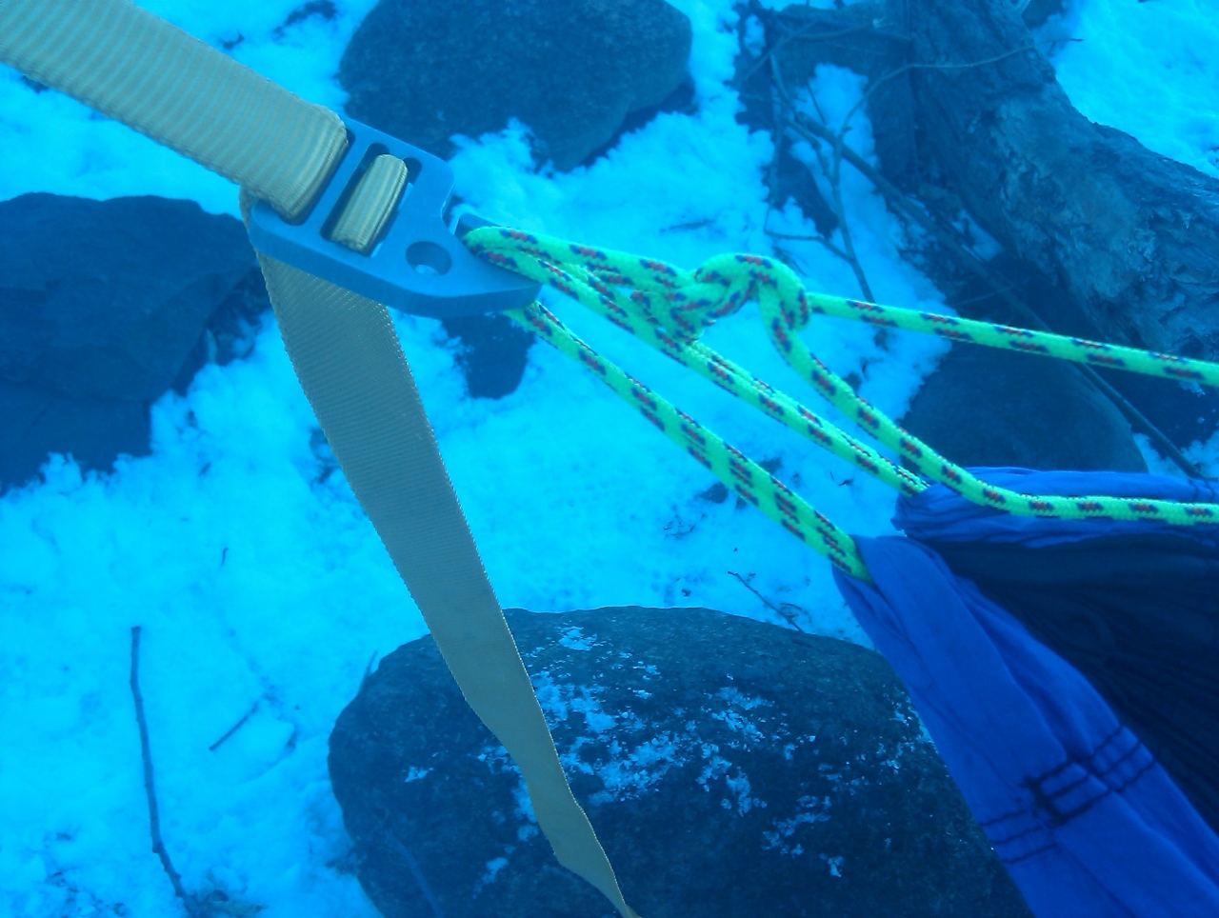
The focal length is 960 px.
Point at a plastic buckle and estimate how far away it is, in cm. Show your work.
Location: (401, 249)
Edge pixels: (257, 203), (535, 295)
Span in pixels = sqrt((535 - 257)^2 + (295 - 203)^2) = 293 px
Real span ≈ 7.1 cm
Distance = focal length * real span / span in pixels = 960 * 7.1 / 293 = 23.3 cm
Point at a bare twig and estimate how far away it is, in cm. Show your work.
Location: (993, 281)
Edge pixels: (796, 112), (1198, 474)
Span in pixels = sqrt((1198 - 796)^2 + (474 - 112)^2) = 541 px
Real span ≈ 34.5 cm
Distance = focal length * real span / span in pixels = 960 * 34.5 / 541 = 61.2 cm
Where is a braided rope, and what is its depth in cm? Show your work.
Location: (708, 448)
Edge pixels: (509, 311), (869, 577)
Span in pixels = sqrt((869 - 509)^2 + (577 - 311)^2) = 448 px
Real span ≈ 13.1 cm
Distance = focal length * real span / span in pixels = 960 * 13.1 / 448 = 28.1 cm
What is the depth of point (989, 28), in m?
0.579
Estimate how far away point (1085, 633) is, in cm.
33.6
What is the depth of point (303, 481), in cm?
51.9
